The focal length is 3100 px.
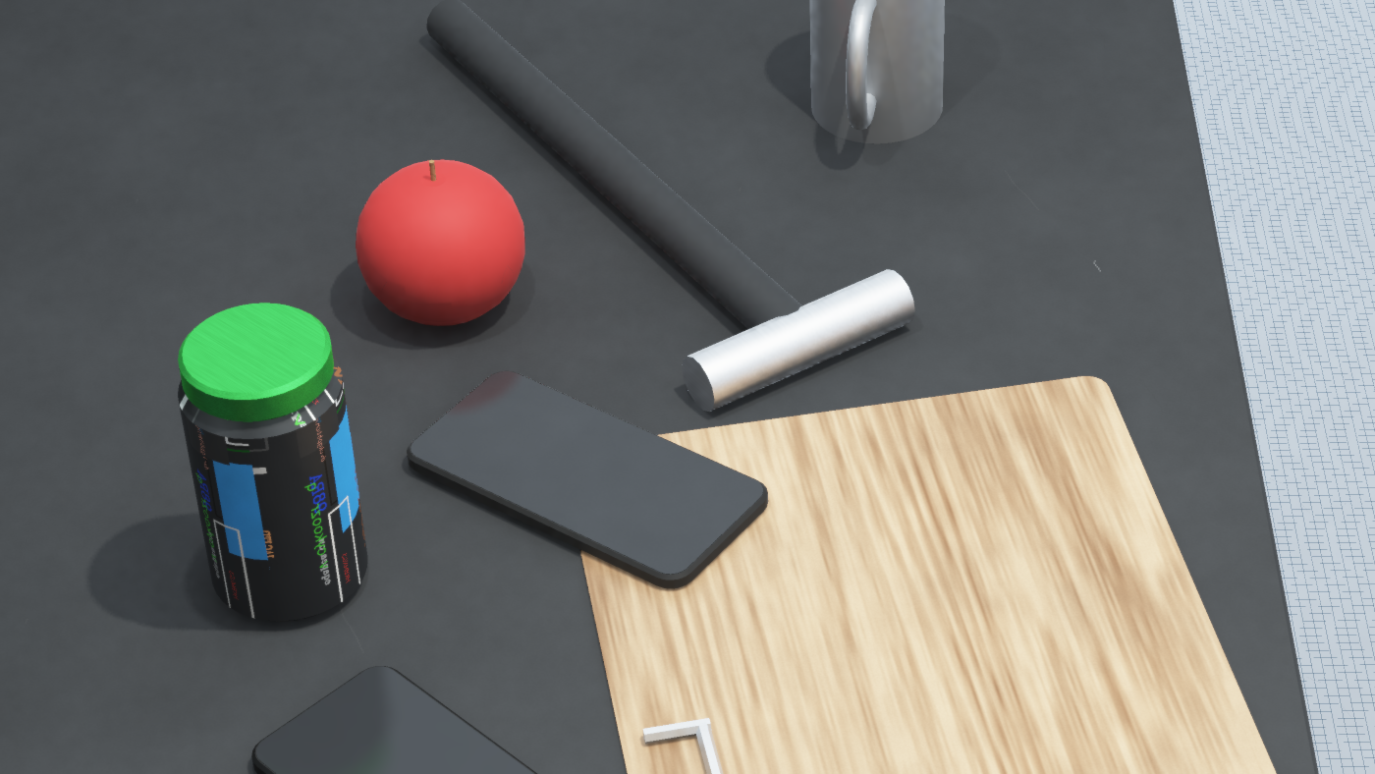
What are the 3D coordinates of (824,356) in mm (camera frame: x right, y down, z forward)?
(62, -14, 1407)

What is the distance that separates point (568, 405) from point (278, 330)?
0.180 m

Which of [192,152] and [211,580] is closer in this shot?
[211,580]

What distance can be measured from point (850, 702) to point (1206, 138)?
1.869 metres

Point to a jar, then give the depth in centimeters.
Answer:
(272,462), 123.7 centimeters

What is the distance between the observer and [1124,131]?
5.087 feet

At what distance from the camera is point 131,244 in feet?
4.950

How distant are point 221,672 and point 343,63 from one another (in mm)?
450

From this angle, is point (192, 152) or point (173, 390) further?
point (192, 152)

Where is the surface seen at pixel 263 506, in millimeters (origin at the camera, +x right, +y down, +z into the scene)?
(-171, 48, 1251)

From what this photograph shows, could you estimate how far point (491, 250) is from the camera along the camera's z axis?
1410 mm

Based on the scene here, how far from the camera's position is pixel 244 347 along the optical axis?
48.85 inches

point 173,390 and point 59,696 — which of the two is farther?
point 173,390

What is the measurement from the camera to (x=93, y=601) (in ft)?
4.310

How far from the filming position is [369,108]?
159.1 cm

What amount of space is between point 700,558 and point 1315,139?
6.045ft

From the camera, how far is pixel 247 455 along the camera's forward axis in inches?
48.56

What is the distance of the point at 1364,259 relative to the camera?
2.868 m

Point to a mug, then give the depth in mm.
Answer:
(877,67), 1521 mm
